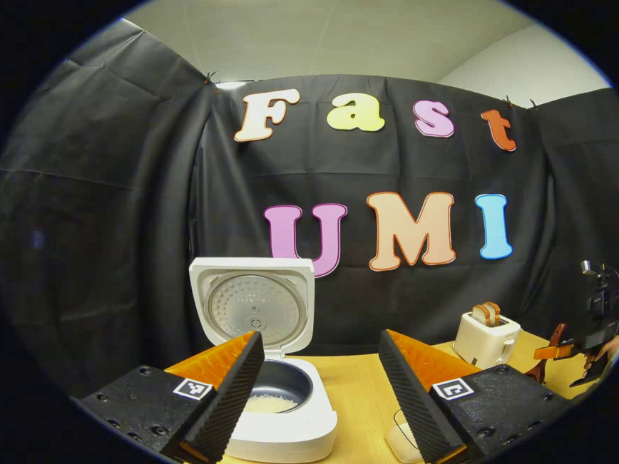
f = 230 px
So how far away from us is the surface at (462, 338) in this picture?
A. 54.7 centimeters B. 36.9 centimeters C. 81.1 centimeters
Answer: A
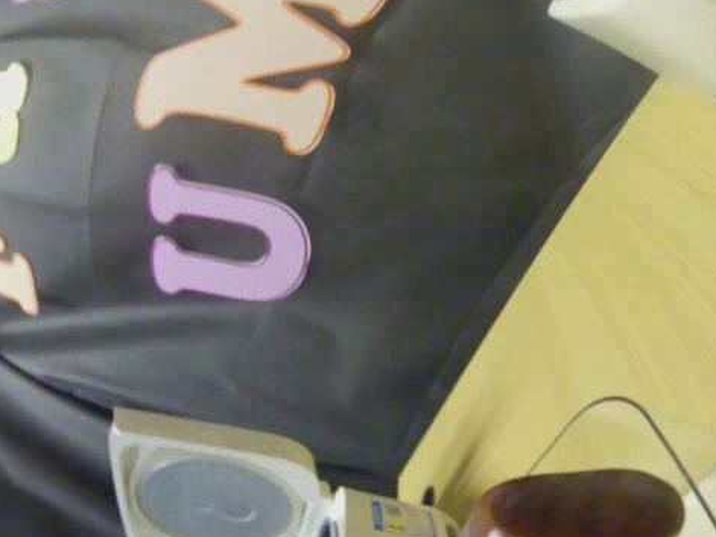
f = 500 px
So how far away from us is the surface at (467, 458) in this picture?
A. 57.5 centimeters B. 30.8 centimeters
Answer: A
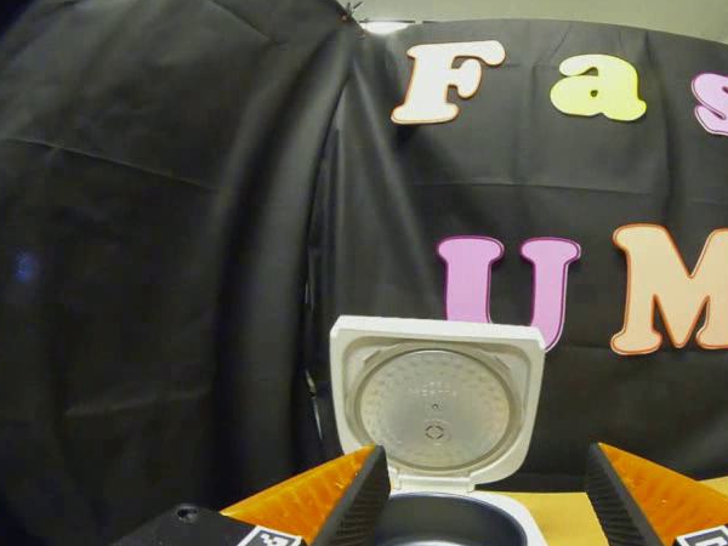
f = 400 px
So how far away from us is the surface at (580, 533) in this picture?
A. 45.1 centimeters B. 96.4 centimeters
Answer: A
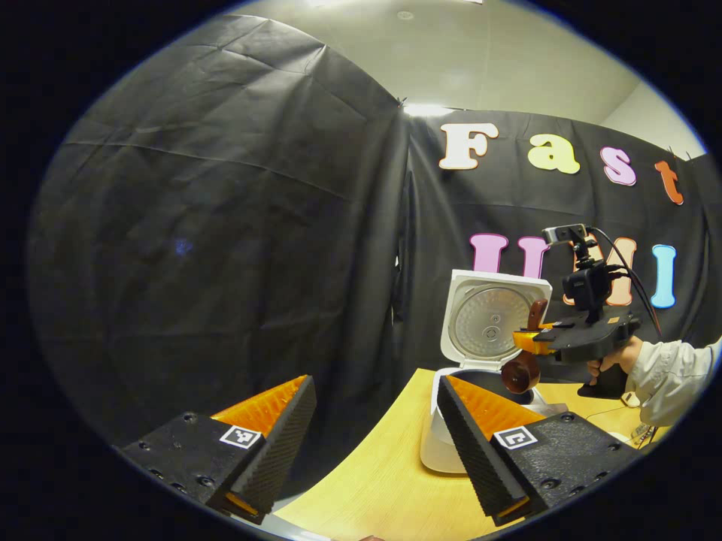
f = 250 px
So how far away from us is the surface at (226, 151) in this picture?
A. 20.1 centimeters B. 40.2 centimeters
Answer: B
